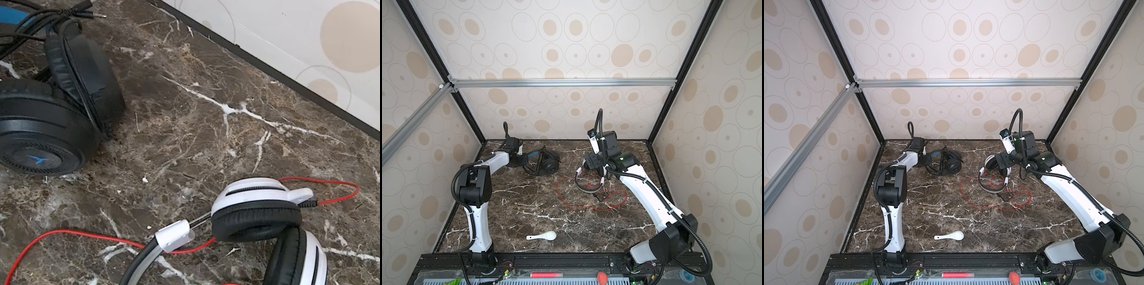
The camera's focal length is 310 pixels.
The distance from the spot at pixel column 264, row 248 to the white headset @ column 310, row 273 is 109 mm.
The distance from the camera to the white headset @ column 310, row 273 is 262 mm.
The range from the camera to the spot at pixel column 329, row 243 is 370 mm.
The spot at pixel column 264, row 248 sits 368 mm from the camera.
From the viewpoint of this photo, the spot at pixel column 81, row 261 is 365 mm away.
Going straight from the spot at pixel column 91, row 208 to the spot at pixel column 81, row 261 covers 55 mm.
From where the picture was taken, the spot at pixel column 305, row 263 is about 266 mm away.
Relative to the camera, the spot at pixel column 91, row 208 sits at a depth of 391 mm.
